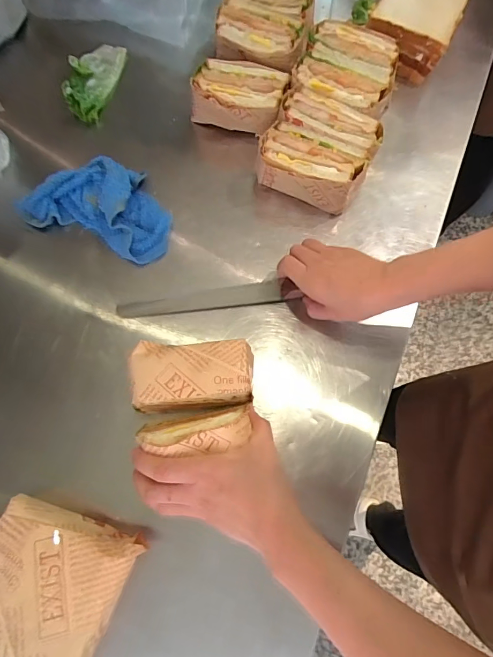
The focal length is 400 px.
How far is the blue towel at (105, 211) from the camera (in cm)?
51.3
